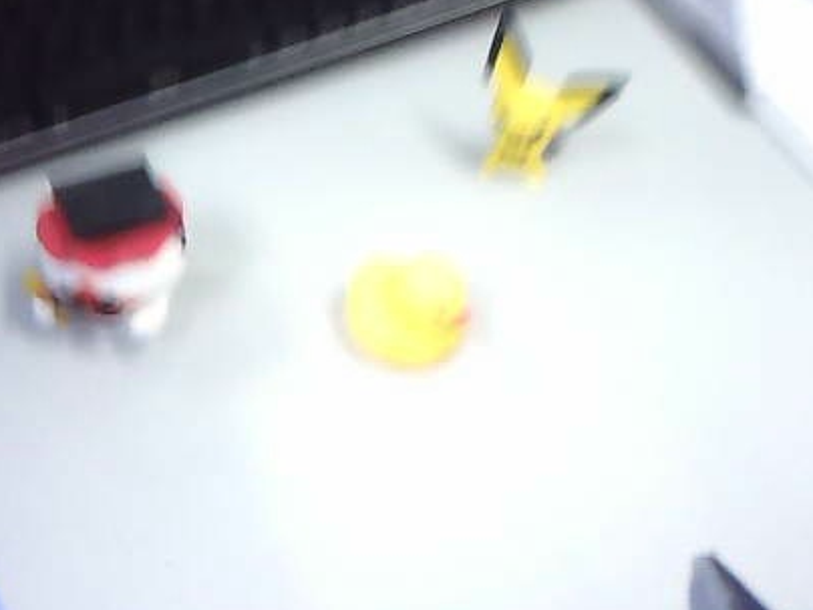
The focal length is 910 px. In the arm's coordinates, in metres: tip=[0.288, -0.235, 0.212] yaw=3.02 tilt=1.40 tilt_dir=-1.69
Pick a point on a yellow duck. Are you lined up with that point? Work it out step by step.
Yellow duck: pixel (403, 302)
Going straight down, the gripper lands: below the image
Error right in the image ≈ 0.006 m
Error up in the image ≈ 0.192 m
Image right, in the arm's axes = (cos(yaw), sin(yaw)) = (cos(3.02), sin(3.02)) = (-0.993, 0.121)
Image up, in the arm's axes = (-sin(yaw), cos(yaw)) = (-0.121, -0.993)
Move = error right · image right + error up · image up = 0.006 · (-0.993, 0.121) + 0.192 · (-0.121, -0.993) = (-0.029, -0.190) m
Target = tip + move = (0.288, -0.235) + (-0.029, -0.190) = (0.259, -0.425) m
Length of the move = √((-0.029)² + (-0.190)²) = 0.192 m
Lined up (within 0.02 m)? 0.192 ≥ 0.02, so no
